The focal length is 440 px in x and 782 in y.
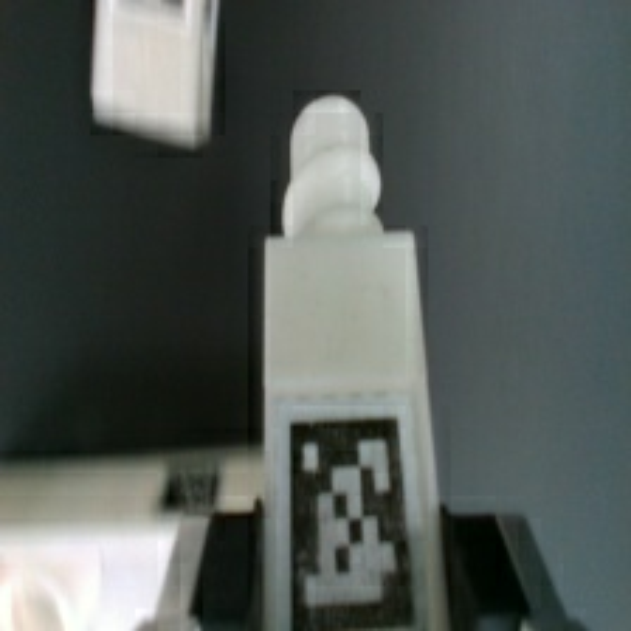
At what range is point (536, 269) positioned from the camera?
0.614 ft

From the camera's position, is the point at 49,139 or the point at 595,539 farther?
the point at 595,539

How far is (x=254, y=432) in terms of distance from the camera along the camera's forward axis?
0.616 feet

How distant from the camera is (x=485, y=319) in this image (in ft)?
0.62

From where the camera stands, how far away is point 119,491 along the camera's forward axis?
17.3 centimetres

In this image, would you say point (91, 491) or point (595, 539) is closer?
point (91, 491)

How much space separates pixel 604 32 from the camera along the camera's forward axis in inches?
6.84

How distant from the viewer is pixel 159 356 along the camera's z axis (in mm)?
179

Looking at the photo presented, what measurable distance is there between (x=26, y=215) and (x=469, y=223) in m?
0.17

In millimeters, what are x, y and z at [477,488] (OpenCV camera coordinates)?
(71, 45, 202)

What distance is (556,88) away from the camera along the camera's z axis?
17.6 cm

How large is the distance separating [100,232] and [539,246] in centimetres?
17.5

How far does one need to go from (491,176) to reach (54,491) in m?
0.19

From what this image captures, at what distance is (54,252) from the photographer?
168 millimetres

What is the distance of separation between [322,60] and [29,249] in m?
0.12

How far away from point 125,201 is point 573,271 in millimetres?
182

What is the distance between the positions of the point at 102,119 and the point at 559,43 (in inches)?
6.80

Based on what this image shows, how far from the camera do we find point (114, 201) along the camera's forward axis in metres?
0.17

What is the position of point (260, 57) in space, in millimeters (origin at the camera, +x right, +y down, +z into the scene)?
(-22, -52, 164)

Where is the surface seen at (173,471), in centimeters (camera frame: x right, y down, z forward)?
(-5.9, 3.7, 18.0)
